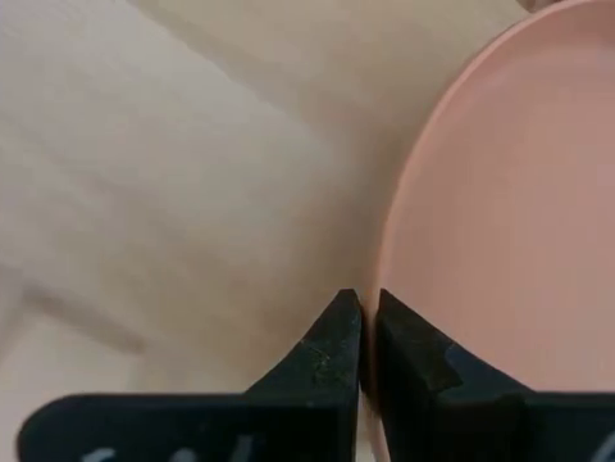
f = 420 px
Depth reading at the point at pixel <574, 204>? Use centimeters. -> around 14.0 cm
What's the depth of pixel <118, 344> in this frame? Use centimeters. -> around 15.2 cm
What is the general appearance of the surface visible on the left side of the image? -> It is a pale, beige-toned surface with soft shadows across it.
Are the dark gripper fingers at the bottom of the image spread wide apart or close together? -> Close together
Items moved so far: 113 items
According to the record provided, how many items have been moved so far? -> A total of 113 items have been moved so far.
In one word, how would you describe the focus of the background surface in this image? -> Blurry
